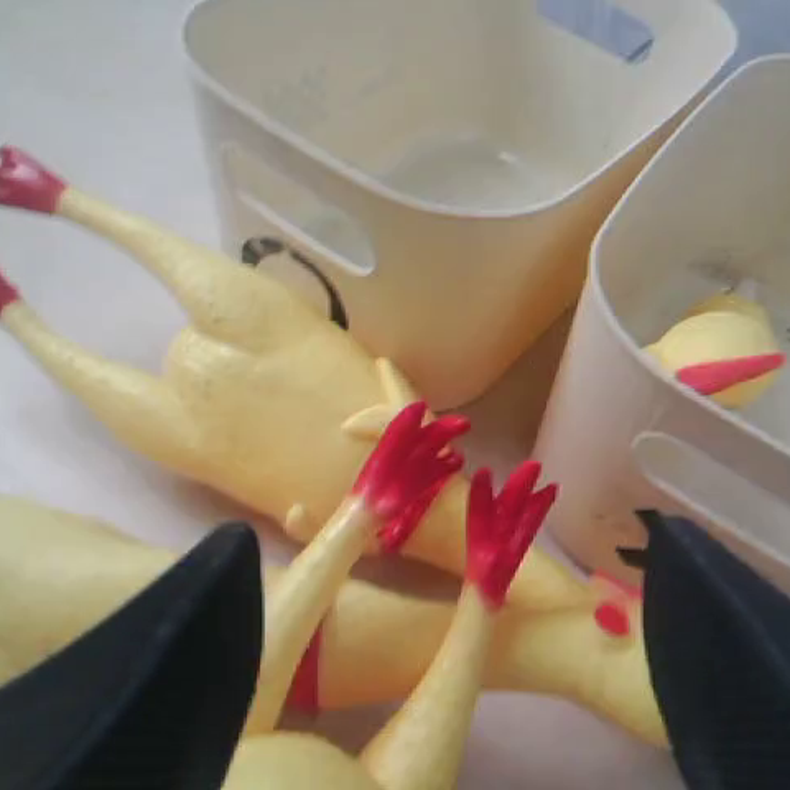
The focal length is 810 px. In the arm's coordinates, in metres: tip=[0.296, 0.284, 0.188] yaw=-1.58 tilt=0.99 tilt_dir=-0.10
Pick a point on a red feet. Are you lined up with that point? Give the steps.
Red feet: pixel (20, 180)
Going straight down, the gripper lands at: (370, 759)
Gap right in the image ≈ -0.153 m
Gap up in the image ≈ 0.202 m
Image right, in the arm's axes = (cos(yaw), sin(yaw)) = (cos(-1.58), sin(-1.58)) = (-0.009, -1.000)
Image up, in the arm's axes = (-sin(yaw), cos(yaw)) = (1.000, -0.009)
Move = gap right × image right + gap up × image up = -0.153 × (-0.009, -1.000) + 0.202 × (1.000, -0.009) = (0.203, 0.151) m
Goal = tip + move = (0.296, 0.284) + (0.203, 0.151) = (0.499, 0.435) m
Length of the move = √(0.203² + 0.151²) = 0.253 m
Lined up (within 0.02 m)? 0.253 ≥ 0.02, so no
